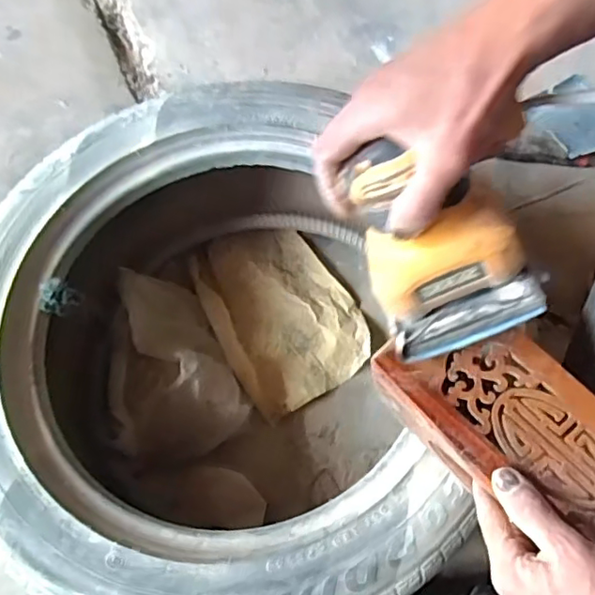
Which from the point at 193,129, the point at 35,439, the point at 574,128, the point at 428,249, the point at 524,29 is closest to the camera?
the point at 524,29

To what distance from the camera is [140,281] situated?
2.560 feet

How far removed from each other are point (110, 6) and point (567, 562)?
3.685 feet

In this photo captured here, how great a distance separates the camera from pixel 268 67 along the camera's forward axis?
0.994 m

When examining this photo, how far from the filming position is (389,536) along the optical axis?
478 mm

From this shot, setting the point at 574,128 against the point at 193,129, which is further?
the point at 574,128

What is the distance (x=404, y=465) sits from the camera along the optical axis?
0.509m

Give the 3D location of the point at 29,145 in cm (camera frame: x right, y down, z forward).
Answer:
(-40.2, -22.5, 95.2)

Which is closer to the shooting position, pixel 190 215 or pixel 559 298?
pixel 559 298

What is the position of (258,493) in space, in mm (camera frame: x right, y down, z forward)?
(-46, 241, 702)

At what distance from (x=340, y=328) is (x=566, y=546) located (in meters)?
0.469

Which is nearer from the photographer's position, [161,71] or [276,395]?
[276,395]

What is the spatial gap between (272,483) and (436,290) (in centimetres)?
42.6

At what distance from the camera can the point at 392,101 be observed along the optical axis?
0.328 m

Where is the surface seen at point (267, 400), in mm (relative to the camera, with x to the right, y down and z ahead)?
(-36, 133, 743)

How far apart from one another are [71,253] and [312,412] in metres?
0.337

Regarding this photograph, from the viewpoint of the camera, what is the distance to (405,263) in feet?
1.226

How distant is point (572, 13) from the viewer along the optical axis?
28.2 centimetres

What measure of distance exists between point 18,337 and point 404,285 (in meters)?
0.431

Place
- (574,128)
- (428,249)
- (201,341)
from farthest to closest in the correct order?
1. (574,128)
2. (201,341)
3. (428,249)

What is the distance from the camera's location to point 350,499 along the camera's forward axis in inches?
20.25

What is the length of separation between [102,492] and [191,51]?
29.86 inches

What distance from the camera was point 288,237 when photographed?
839 mm
